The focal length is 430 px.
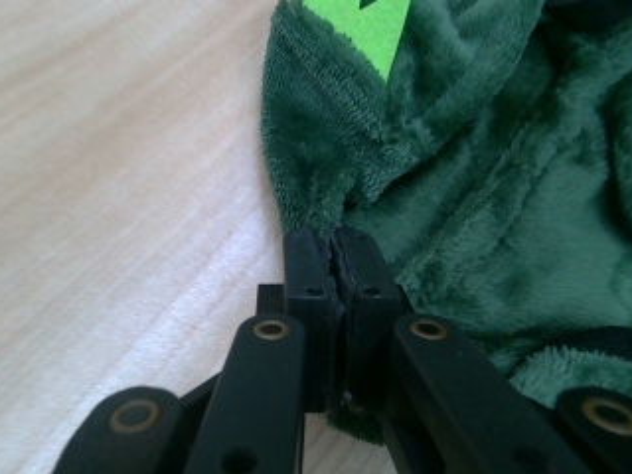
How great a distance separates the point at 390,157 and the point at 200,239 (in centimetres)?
6.1

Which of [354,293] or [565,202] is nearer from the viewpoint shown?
[354,293]

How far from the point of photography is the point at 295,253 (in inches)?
3.56

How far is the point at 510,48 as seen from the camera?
11.8 cm

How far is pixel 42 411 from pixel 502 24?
16.6cm

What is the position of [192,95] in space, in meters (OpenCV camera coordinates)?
(-0.041, -0.047, 0.139)

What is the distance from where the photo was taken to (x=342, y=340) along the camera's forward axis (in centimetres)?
8.4

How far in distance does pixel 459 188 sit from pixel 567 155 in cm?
3.6

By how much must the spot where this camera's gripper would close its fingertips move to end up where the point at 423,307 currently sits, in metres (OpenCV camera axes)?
(0.025, 0.011, -0.006)

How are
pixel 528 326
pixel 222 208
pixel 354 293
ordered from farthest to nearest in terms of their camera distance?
1. pixel 222 208
2. pixel 528 326
3. pixel 354 293

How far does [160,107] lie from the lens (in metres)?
0.136

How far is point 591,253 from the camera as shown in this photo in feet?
0.400

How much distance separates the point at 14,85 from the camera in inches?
5.07

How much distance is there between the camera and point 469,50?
11.7 centimetres

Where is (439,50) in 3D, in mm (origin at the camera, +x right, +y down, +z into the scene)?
(31, -48, 112)

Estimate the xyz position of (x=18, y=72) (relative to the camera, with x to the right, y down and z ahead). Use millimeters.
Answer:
(-97, -54, 130)

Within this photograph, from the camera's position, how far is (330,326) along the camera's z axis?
3.14 inches

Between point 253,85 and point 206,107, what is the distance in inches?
0.71

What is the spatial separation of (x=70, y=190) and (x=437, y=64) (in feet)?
0.364

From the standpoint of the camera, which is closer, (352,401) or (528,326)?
(352,401)

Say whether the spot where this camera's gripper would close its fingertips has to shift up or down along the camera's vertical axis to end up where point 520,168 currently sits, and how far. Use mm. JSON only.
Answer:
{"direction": "up", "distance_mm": 25}

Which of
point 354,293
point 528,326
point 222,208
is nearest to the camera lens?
point 354,293

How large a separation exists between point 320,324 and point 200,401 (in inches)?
0.98

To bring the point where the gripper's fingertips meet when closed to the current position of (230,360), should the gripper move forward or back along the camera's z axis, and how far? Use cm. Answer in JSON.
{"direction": "back", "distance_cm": 4.9}

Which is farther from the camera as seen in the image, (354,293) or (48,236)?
(48,236)

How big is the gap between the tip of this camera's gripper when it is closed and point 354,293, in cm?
3.5

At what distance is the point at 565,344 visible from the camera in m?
0.103
